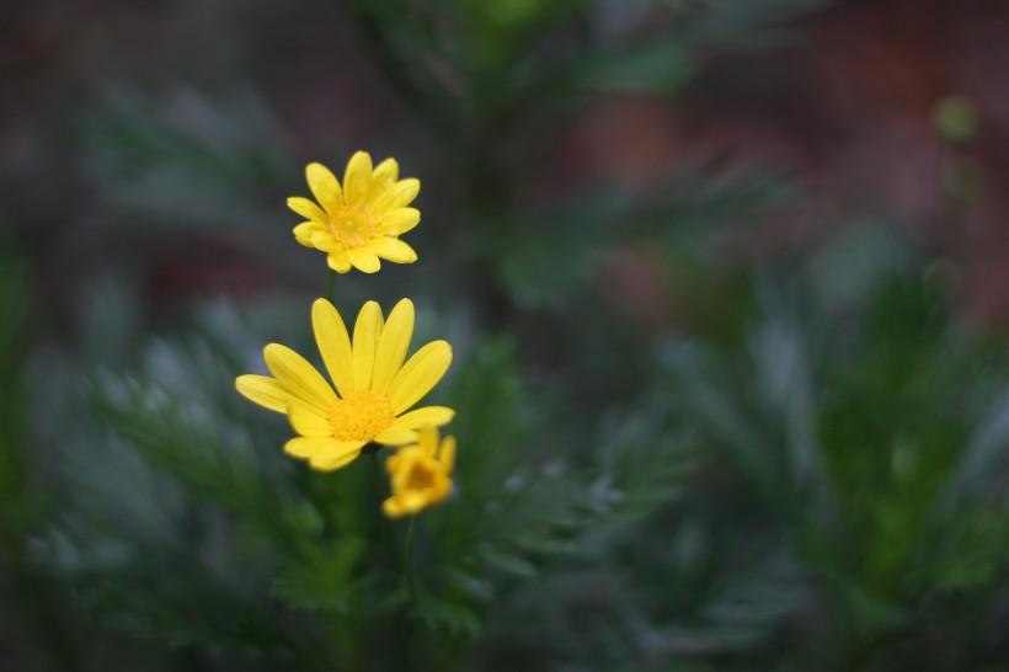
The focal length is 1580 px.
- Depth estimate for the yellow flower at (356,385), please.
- The distance from the camera to the yellow flower at (356,385) is 30.3 cm.
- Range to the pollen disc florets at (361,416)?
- The camera is separated from the pollen disc florets at (361,416) by 29.7 cm.
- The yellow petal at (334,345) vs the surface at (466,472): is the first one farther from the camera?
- No
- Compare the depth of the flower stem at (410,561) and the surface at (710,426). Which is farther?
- From the camera's viewpoint, the farther of the flower stem at (410,561) and the surface at (710,426) is the surface at (710,426).
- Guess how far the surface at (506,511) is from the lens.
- The image puts the surface at (506,511) at a depth of 33.8 cm.
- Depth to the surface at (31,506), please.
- The distance between the lens and the surface at (31,506) is 40.0 cm.
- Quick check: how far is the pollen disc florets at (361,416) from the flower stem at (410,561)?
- The straight-line distance between the pollen disc florets at (361,416) and the flower stem at (410,561) is 3.4 cm.
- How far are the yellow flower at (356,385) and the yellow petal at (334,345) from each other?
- The distance separating the yellow flower at (356,385) and the yellow petal at (334,345) is roughly 0.9 cm.
